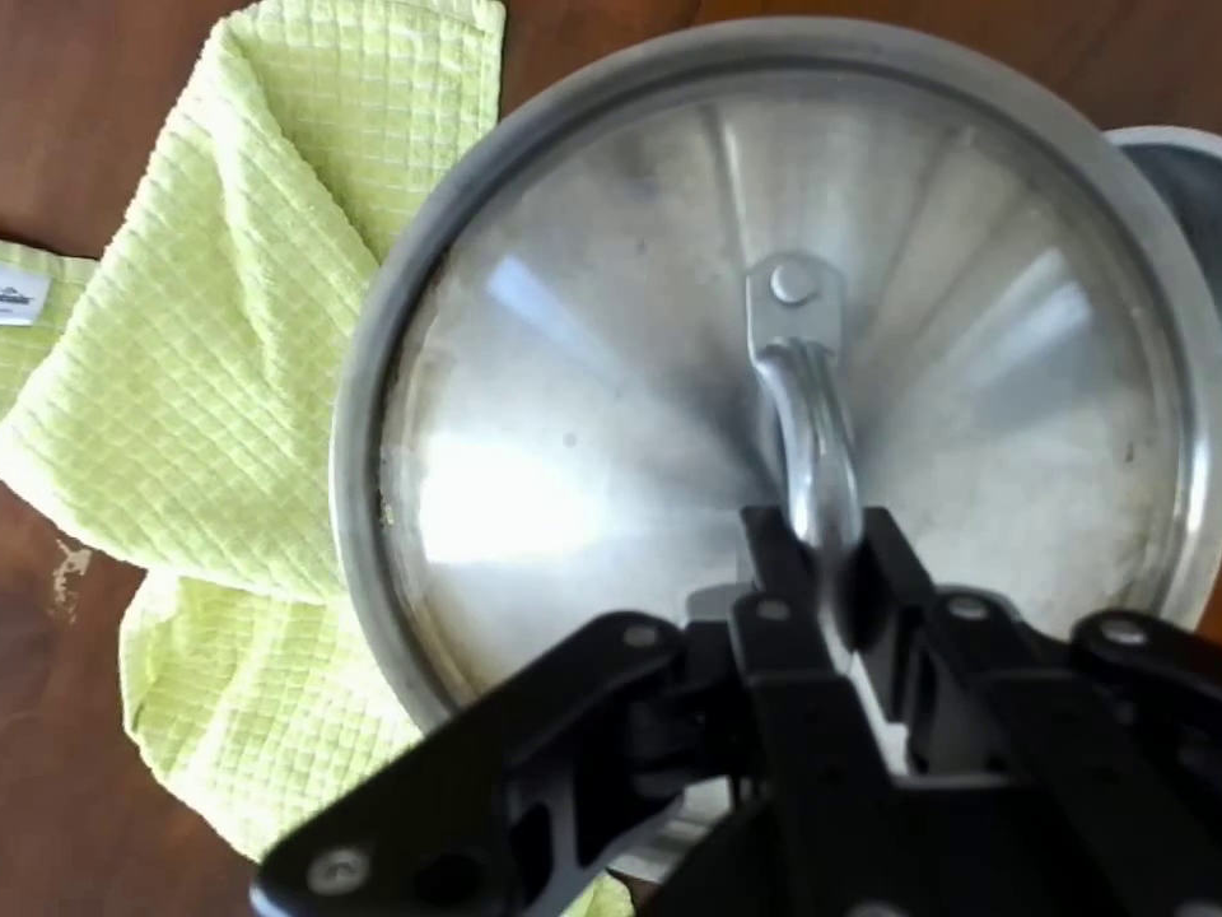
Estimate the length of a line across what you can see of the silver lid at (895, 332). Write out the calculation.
Physical span ≈ 17.6 cm
Opposite edges: (338, 407), (1206, 291)
Apparent span = √((1206 − 338)² + (407 − 291)²) = 876 px
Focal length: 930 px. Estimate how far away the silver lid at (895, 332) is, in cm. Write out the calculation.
Distance from the camera = focal length × physical span / apparent span = 930 × 17.6 / 876 = 18.7 cm
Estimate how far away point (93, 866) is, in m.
0.53
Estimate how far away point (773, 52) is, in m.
0.18
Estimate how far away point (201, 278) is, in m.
0.36
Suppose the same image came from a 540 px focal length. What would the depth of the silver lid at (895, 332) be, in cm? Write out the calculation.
Distance from the camera = focal length × physical span / apparent span = 540 × 17.6 / 876 = 10.8 cm
